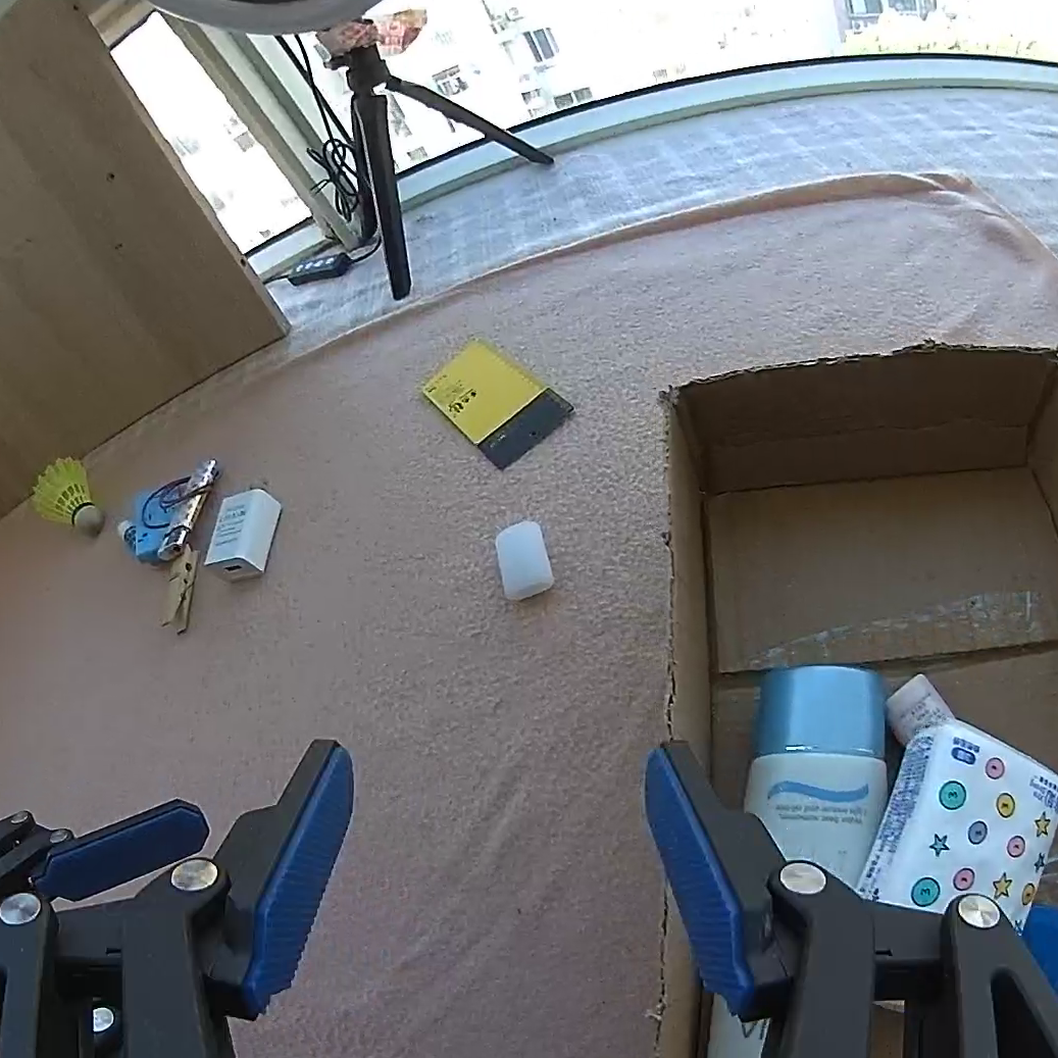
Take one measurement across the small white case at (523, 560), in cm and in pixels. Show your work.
Actual span: about 3.3 cm
Edges: (515, 523), (531, 597)
Span in the image = sqrt((531 - 515)^2 + (597 - 523)^2) = 76 px
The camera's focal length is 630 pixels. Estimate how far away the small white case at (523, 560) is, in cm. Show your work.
Depth = focal length * actual span / span in the image = 630 * 3.3 / 76 = 27.4 cm
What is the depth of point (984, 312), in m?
0.230
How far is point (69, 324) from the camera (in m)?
0.434
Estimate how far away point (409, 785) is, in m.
0.247
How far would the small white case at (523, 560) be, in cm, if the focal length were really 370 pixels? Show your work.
Depth = focal length * actual span / span in the image = 370 * 3.3 / 76 = 16.1 cm
